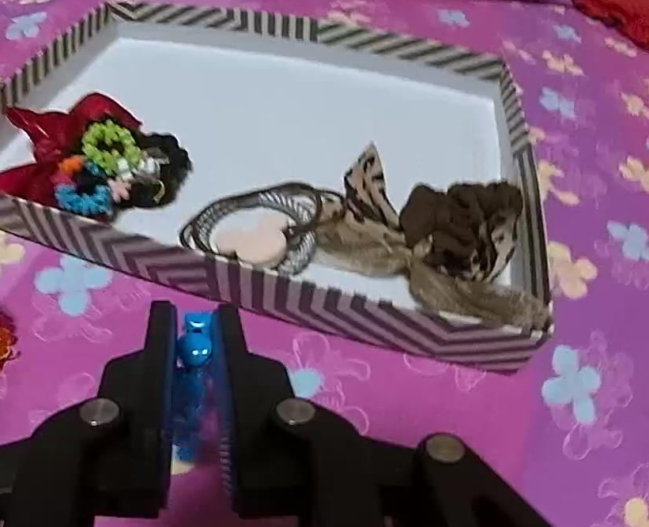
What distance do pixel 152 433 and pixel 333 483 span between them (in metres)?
0.03

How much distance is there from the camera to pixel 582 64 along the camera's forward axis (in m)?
0.42

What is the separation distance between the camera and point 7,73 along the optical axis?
0.32 meters

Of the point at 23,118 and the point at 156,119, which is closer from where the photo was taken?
the point at 23,118

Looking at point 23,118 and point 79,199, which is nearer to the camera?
point 79,199

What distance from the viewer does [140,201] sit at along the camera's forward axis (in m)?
0.24

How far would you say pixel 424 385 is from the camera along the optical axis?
0.674 feet

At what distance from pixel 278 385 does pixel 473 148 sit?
25.6 centimetres

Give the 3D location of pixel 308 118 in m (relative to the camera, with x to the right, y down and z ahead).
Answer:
(-0.008, -0.093, 0.304)

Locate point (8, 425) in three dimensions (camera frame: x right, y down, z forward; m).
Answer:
(-0.125, 0.074, 0.164)

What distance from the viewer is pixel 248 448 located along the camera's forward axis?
77 mm

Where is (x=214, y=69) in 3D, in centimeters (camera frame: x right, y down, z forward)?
(-7.8, -14.4, 33.2)

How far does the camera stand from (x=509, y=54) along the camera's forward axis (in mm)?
405

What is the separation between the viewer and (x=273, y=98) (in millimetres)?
314

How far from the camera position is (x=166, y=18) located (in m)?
0.34

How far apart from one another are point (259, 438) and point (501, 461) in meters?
0.15

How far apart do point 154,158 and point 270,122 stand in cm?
8.5

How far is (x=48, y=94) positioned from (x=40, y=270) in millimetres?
156

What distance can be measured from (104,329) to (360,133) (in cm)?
19.4

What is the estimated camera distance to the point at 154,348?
9.6cm

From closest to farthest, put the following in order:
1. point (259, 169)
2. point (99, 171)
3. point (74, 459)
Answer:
1. point (74, 459)
2. point (99, 171)
3. point (259, 169)

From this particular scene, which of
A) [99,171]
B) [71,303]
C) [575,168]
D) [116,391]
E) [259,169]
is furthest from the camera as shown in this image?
[575,168]
